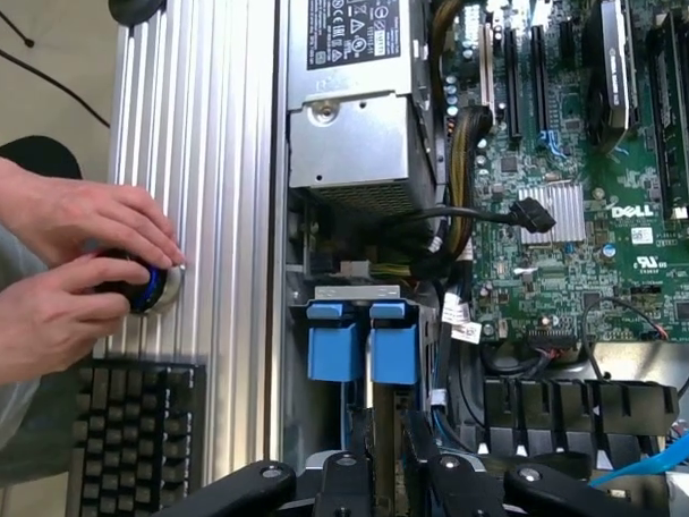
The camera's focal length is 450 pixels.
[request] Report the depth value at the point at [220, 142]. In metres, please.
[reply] 0.455 metres.
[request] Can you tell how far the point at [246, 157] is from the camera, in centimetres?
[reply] 44.4 centimetres.
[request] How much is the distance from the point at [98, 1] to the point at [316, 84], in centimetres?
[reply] 199.1 centimetres.
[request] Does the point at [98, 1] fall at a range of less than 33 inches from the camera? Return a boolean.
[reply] False
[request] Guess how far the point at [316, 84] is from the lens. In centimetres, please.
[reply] 23.6 centimetres.
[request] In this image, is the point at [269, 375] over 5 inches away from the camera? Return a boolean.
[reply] True
